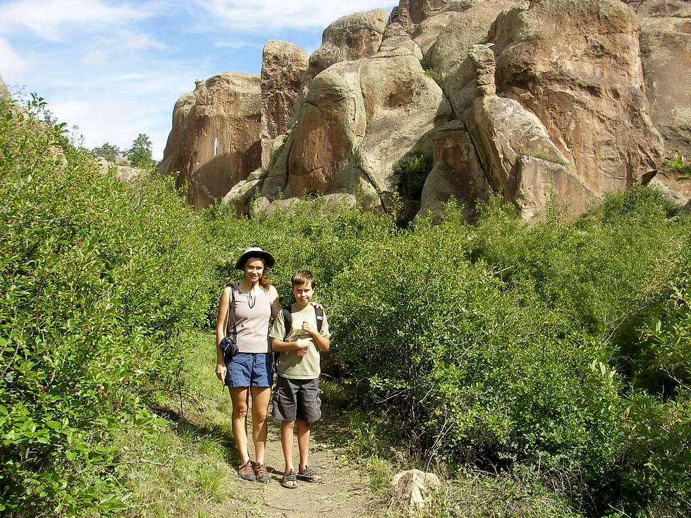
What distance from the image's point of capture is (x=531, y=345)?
6789mm

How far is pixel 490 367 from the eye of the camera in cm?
637

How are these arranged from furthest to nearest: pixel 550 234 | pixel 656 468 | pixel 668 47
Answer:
pixel 668 47 → pixel 550 234 → pixel 656 468

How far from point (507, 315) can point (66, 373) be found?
491cm

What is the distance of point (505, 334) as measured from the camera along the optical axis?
21.9ft

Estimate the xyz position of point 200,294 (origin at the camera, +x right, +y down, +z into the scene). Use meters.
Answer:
(-1.44, 0.35, 6.27)

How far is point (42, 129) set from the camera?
634cm

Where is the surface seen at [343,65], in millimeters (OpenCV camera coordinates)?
(-92, -7555, 24484)

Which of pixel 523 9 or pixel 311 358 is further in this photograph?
pixel 523 9

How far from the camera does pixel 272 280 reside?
1081 cm

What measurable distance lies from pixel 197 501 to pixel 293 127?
874 inches

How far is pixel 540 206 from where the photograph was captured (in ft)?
55.6

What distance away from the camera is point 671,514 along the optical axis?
4750 mm

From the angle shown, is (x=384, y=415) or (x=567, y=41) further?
(x=567, y=41)

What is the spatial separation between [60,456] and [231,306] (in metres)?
2.21

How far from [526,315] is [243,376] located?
12.7 ft

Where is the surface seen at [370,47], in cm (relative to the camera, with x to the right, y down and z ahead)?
(119, -1022, 3036)

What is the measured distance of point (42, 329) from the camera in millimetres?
3529

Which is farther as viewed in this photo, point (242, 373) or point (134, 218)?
point (134, 218)

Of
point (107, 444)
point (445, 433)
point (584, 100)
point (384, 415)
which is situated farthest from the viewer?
point (584, 100)

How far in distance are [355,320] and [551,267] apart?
16.1 feet

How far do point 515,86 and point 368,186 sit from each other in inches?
221

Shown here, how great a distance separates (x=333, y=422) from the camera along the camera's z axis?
7707 millimetres
